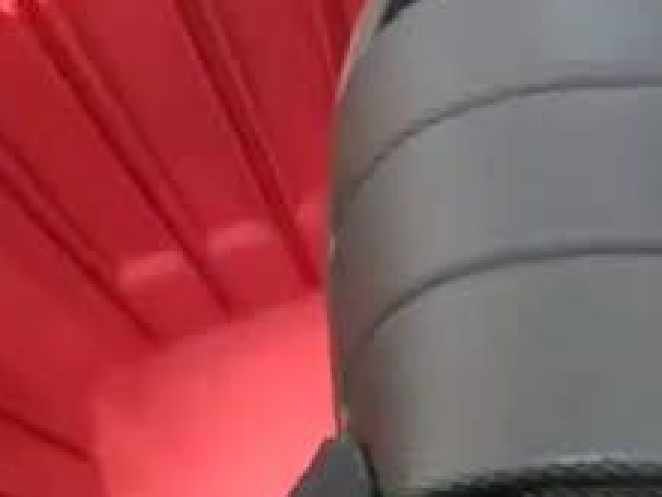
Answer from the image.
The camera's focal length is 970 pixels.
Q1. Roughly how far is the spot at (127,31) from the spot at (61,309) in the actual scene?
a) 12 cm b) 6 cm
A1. a)

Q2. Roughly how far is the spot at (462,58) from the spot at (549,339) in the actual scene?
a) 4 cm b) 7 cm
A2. a)

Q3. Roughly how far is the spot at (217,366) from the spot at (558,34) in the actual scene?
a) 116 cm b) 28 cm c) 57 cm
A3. b)

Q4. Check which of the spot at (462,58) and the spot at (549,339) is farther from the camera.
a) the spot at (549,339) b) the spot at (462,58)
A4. b)

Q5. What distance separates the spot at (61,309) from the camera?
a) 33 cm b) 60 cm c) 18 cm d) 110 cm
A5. a)

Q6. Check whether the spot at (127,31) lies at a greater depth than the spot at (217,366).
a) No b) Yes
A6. a)

